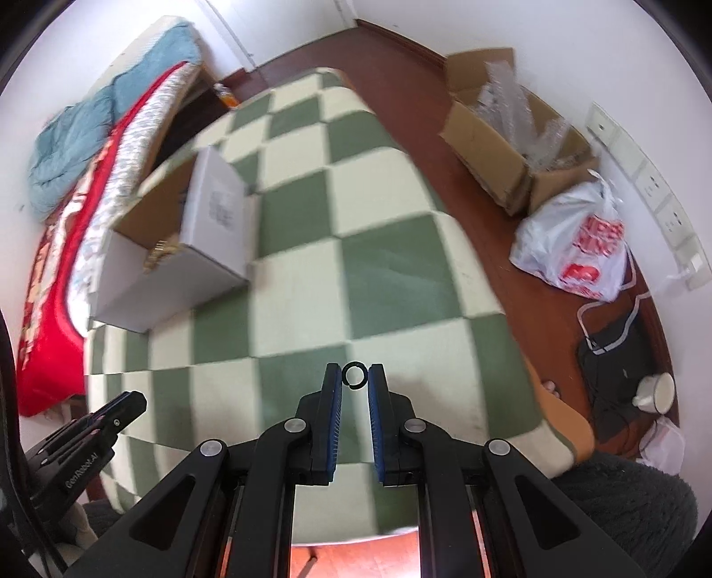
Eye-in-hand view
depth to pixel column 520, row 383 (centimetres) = 13.7
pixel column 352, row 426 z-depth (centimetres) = 15.6
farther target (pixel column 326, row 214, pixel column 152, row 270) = pixel column 326, row 214
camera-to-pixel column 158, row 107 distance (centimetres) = 67.8
